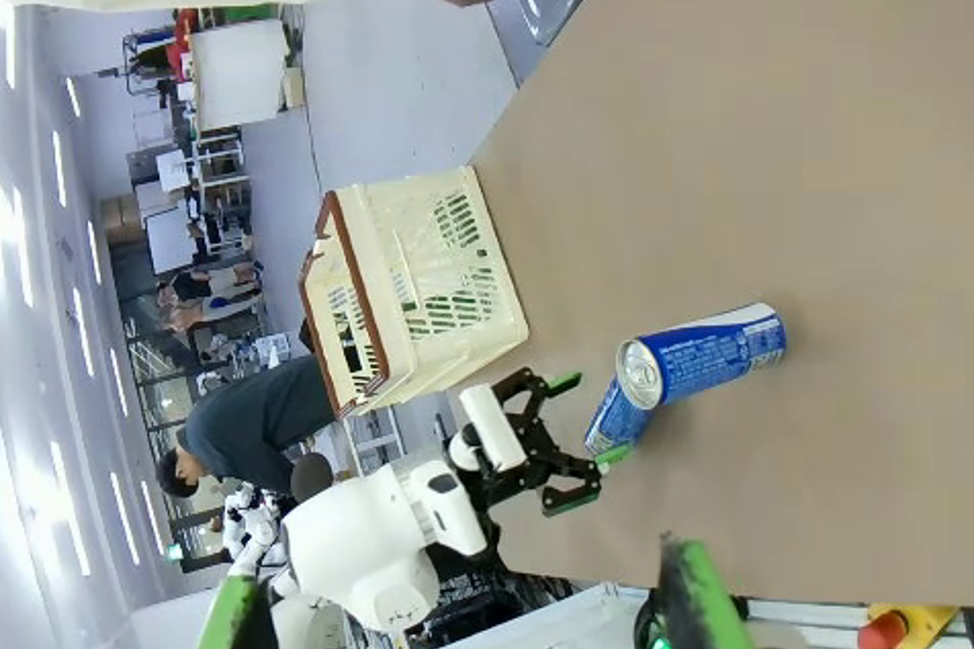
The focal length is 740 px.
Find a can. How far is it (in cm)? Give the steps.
Position in the image: (690, 357)
Opposite edges: (691, 323), (710, 385)
Apparent span = √((710 - 691)² + (385 - 323)²) = 65 px
True span ≈ 4.9 cm
Distance = focal length · true span / apparent span = 740 · 4.9 / 65 = 55.8 cm
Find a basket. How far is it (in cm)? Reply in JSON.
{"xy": [408, 293], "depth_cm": 91.0}
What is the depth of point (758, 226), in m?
0.550
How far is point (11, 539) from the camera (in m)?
3.361
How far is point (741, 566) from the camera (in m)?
0.672
